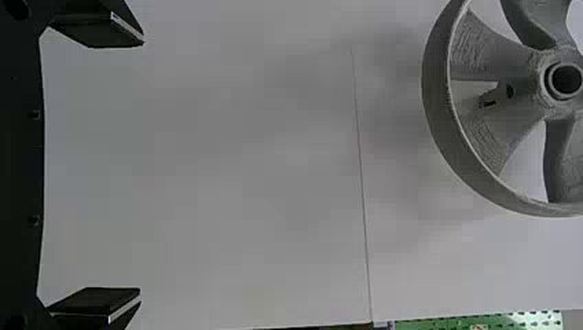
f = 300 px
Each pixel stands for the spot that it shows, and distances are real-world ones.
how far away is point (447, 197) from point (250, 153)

Approx. 287 mm.

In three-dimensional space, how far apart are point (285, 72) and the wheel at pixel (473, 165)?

Approx. 269 mm.

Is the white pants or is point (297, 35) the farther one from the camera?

The camera can't see the white pants from here.

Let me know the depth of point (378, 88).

Approx. 425 mm.

